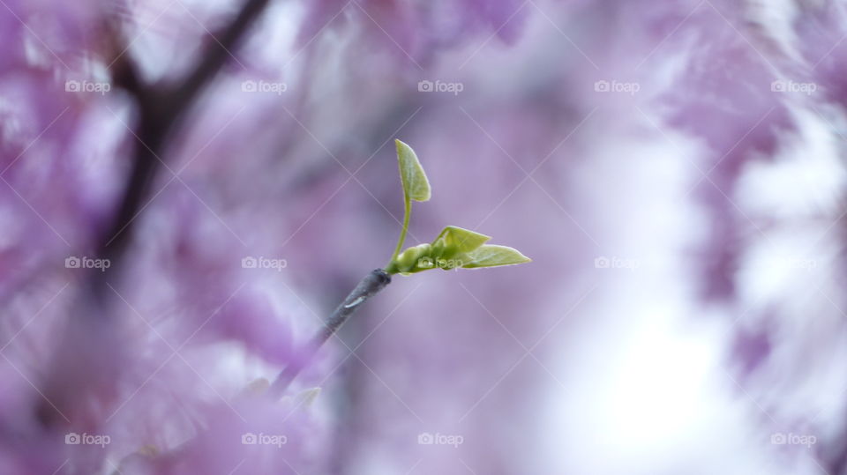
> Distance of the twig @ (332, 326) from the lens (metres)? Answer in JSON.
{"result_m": 0.132}
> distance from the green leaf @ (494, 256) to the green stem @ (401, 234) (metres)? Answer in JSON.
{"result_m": 0.017}
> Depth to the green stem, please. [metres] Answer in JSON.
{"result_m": 0.135}
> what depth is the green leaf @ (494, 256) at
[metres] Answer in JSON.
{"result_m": 0.130}
